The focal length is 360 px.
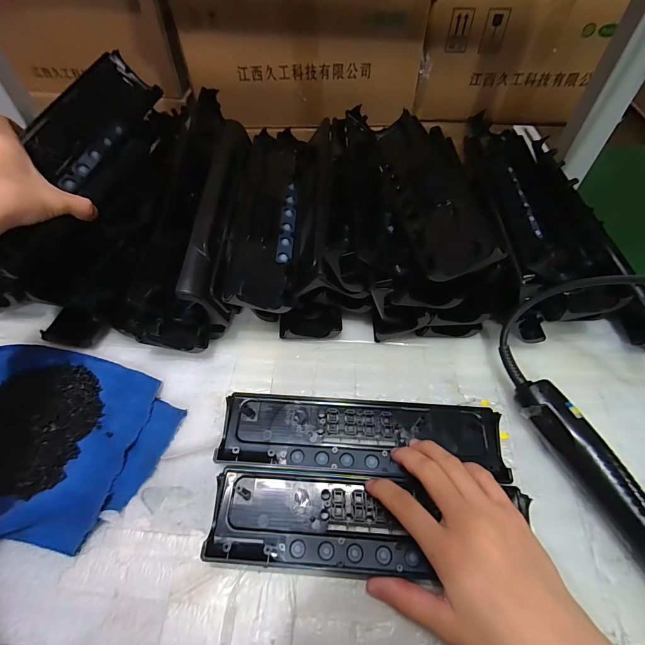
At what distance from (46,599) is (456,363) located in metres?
0.392

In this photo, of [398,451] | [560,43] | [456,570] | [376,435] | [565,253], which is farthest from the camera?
[560,43]

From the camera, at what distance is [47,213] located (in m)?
0.311

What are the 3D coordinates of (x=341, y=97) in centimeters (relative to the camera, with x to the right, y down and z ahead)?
(4.8, -55.7, 89.3)

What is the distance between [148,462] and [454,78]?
102.0 cm

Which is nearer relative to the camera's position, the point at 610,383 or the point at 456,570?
the point at 456,570

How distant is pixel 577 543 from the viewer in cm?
28.1

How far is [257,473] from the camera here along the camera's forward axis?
30.7cm

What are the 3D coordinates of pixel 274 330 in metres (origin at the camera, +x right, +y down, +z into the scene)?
(-0.054, 0.009, 0.403)

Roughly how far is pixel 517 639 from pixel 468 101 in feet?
3.439

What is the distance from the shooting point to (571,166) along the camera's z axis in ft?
1.559

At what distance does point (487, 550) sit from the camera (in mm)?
228

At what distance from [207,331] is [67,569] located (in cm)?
21.4

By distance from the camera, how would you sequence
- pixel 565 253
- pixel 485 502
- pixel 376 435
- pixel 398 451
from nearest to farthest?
pixel 485 502, pixel 398 451, pixel 376 435, pixel 565 253

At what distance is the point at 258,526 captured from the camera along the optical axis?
11.29 inches

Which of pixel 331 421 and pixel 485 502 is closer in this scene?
pixel 485 502

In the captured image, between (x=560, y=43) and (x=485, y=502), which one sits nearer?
(x=485, y=502)

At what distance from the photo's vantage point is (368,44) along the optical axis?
80.0 cm

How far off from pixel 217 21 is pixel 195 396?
2.709 ft

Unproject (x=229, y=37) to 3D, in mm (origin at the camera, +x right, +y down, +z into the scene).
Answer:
(-203, -624, 789)

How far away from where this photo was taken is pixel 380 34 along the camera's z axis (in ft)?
2.569

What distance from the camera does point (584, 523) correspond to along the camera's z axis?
0.943 ft

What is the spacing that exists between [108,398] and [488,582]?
344 mm
